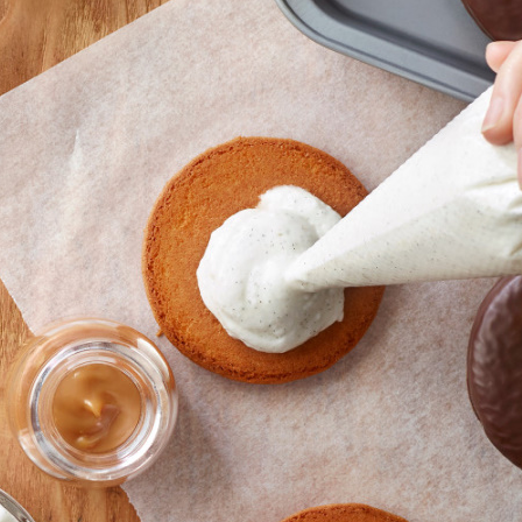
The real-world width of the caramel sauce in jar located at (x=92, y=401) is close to 53 mm.
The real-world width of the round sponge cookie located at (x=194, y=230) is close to 78 mm.
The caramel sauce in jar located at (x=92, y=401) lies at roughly 469 mm from the camera.
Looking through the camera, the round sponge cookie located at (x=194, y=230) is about 473 mm away.
